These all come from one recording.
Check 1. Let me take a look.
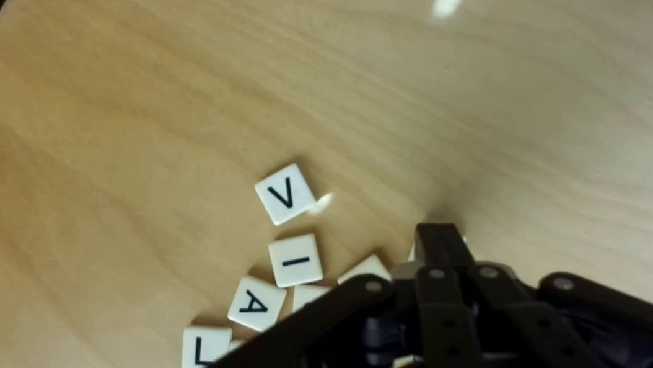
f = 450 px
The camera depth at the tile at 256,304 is 7.1 inches.
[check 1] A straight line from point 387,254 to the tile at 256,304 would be 2.2 inches long.
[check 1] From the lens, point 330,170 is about 7.1 inches away.
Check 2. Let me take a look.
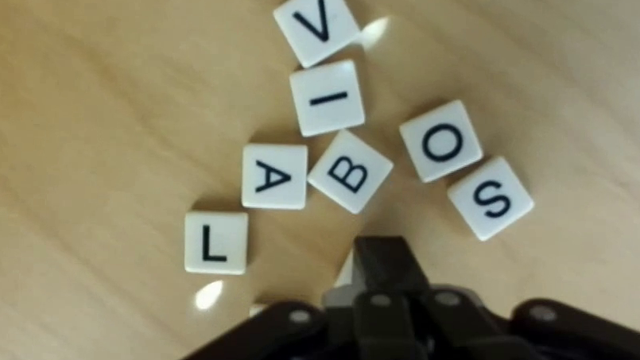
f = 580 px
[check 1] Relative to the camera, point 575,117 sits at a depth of 6.7 inches.
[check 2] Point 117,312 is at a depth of 7.0 inches.
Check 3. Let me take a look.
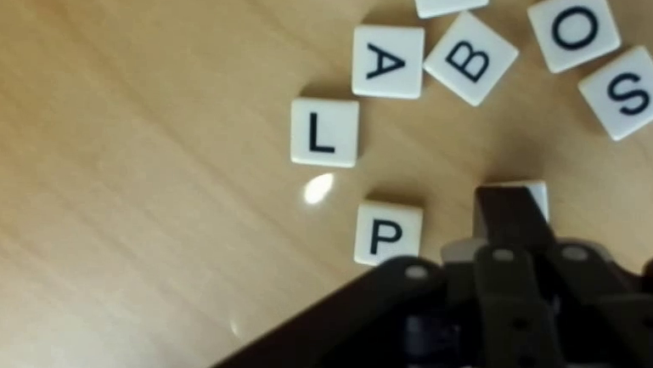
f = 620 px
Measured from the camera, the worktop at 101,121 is 7.6 inches away.
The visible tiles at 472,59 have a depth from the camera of 6.3 inches.
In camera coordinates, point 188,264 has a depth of 7.9 inches.
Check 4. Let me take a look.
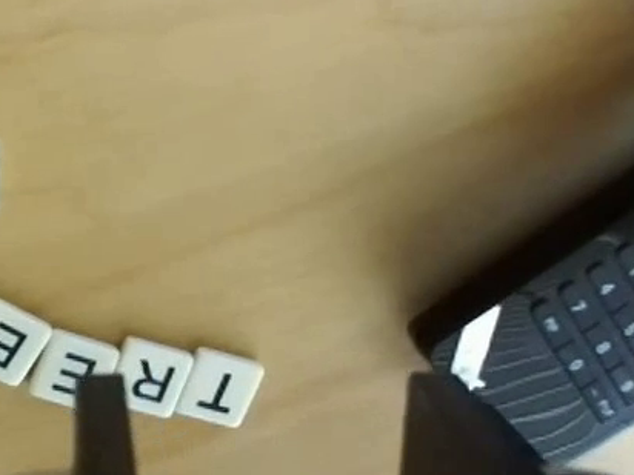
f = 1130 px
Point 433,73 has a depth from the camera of 11.0 inches.
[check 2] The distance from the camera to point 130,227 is 6.9 inches.
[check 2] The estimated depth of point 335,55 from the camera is 6.7 inches.
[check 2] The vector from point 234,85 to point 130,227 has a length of 2.1 inches.
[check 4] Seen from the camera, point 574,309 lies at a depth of 11.2 inches.
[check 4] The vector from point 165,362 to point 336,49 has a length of 3.4 inches.
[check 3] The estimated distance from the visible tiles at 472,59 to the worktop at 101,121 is 4.3 inches.
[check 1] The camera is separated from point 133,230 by 7.5 inches.
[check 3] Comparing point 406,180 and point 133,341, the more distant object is point 133,341.
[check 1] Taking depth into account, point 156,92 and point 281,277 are 3.5 inches apart.
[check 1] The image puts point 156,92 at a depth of 7.4 inches.
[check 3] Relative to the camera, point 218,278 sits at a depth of 7.9 inches.
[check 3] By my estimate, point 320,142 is 6.9 inches from the camera.
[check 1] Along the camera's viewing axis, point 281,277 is 7.0 inches out.
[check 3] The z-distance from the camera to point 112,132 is 7.6 inches.
